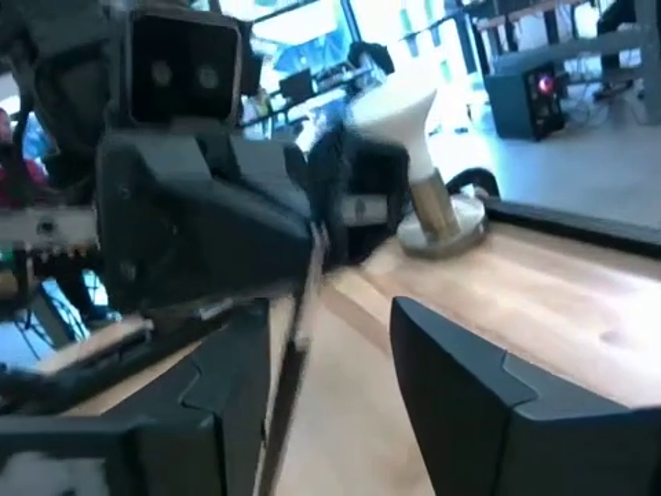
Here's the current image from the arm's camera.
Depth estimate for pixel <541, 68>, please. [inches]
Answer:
Roughly 121.3 in from the viewpoint.
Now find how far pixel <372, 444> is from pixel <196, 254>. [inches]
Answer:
Around 8.6 in.
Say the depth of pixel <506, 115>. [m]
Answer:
Its depth is about 3.311 m.
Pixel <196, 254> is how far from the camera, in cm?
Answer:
Approximately 12.6 cm.
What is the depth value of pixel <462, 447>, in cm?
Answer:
Close to 7.5 cm.
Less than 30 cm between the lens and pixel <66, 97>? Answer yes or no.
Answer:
yes
